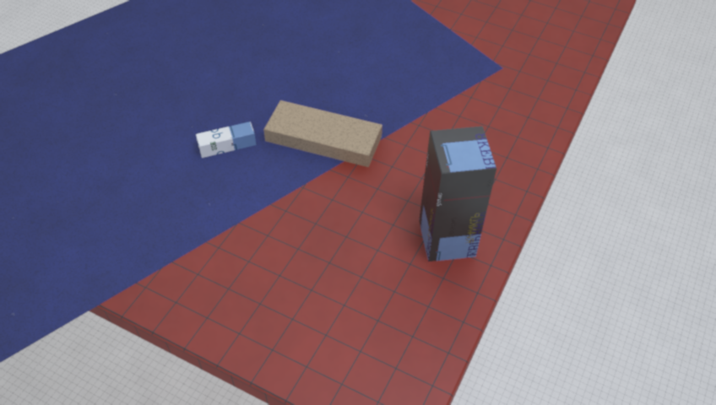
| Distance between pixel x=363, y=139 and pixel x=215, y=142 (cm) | 17 |
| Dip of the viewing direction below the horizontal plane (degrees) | 52 |
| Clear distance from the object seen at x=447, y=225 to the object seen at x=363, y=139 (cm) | 10 |
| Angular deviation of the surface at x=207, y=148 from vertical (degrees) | 2 |
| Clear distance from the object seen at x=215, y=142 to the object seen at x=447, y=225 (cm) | 22 |
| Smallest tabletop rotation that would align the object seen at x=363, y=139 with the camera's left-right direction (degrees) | 18 |
